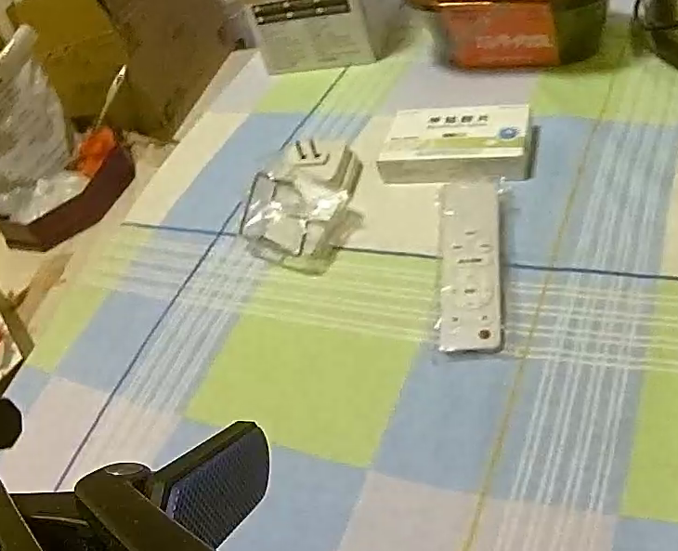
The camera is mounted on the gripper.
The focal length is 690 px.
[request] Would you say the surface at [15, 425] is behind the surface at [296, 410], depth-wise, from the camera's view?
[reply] no
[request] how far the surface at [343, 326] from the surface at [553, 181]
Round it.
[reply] roughly 20 centimeters
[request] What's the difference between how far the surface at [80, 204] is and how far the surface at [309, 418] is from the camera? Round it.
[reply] roughly 74 centimeters
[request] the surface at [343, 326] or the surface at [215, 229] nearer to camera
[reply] the surface at [343, 326]
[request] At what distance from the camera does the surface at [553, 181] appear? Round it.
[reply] roughly 52 centimeters
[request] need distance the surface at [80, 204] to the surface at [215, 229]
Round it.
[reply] roughly 68 centimeters
